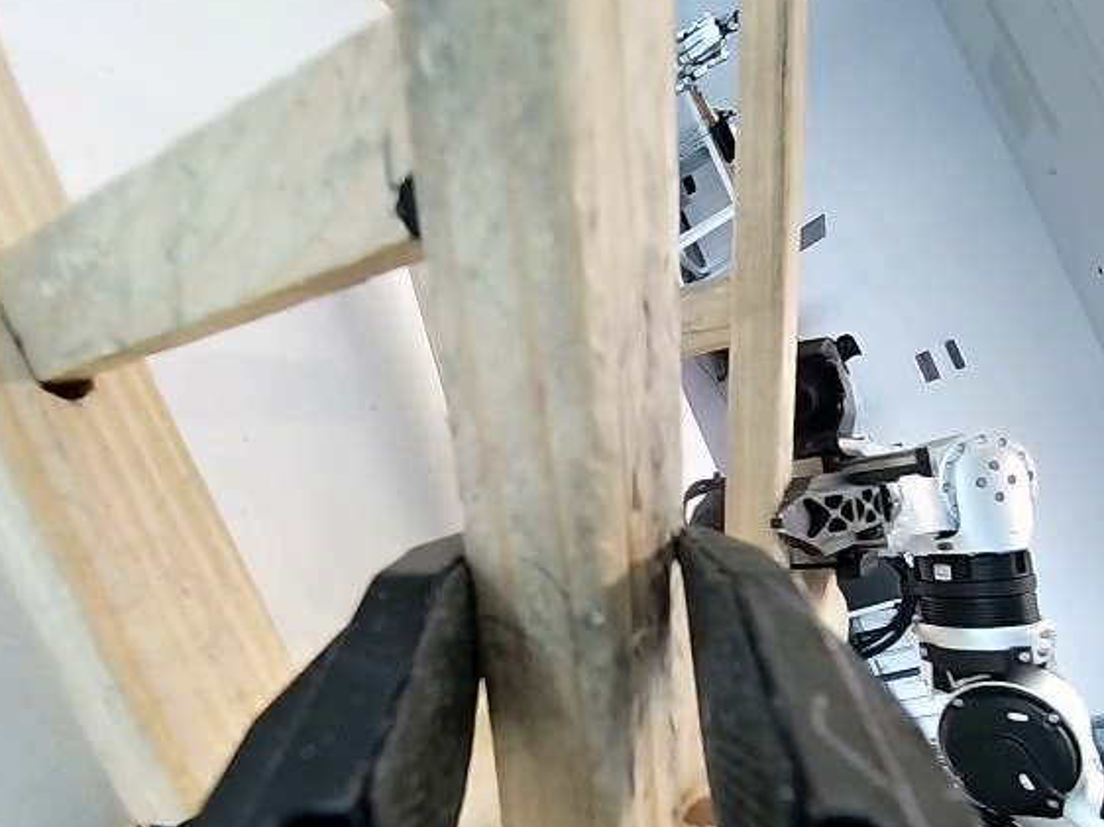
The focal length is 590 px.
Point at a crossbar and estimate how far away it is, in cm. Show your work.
Position in the image: (201, 244)
Endpoints: (178, 141), (280, 311)
Size in pixels = sqrt((280 - 178)^2 + (311 - 141)^2) = 198 px
Physical size: about 3.0 cm
Depth = focal length * physical size / size in pixels = 590 * 3.0 / 198 = 8.9 cm
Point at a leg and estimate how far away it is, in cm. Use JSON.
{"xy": [554, 362], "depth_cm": 7.0}
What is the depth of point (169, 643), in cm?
12.2
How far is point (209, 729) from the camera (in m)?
0.123
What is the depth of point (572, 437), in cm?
7.2
